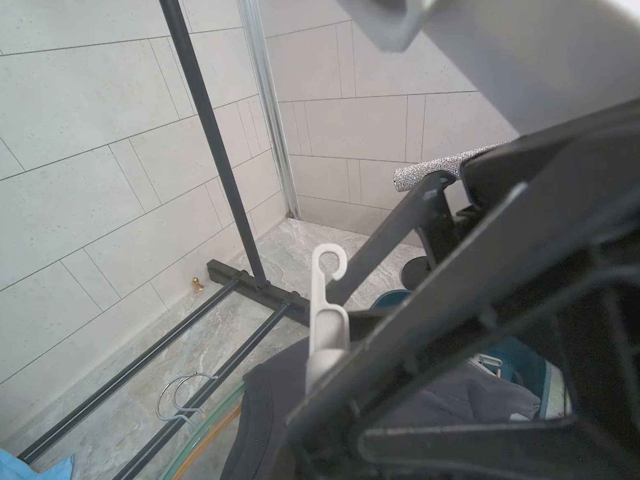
### How much do the fingers need to go left or right to get in line with the white plastic clothespin (inches)? Positive means right.
-0.1

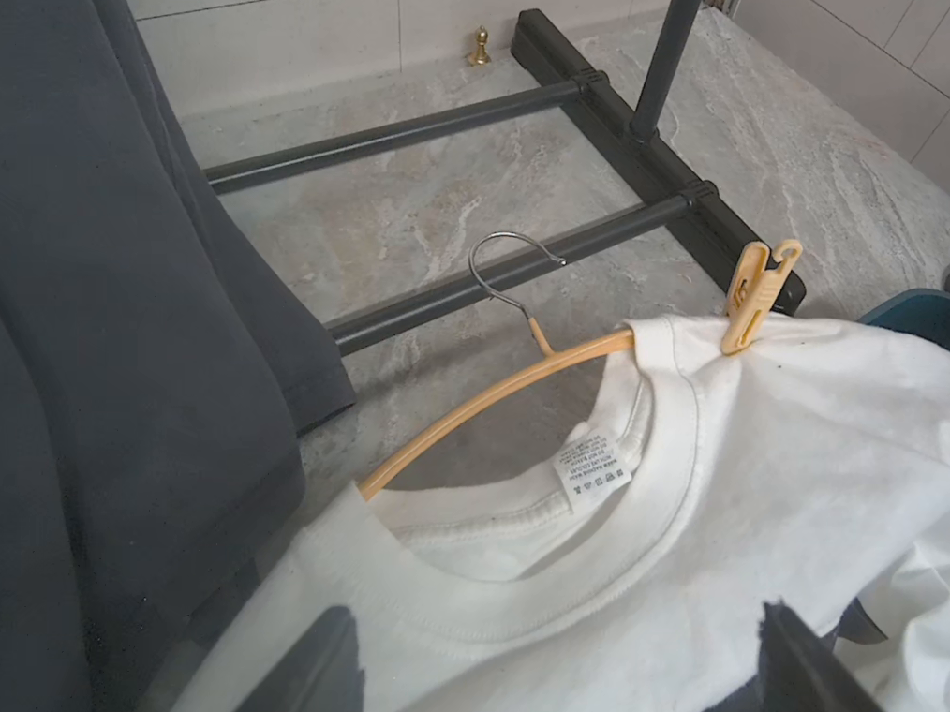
### How much do the fingers need to go left or right to get in line with the metal hook (inches)? Use signs: + is right.
-1.2

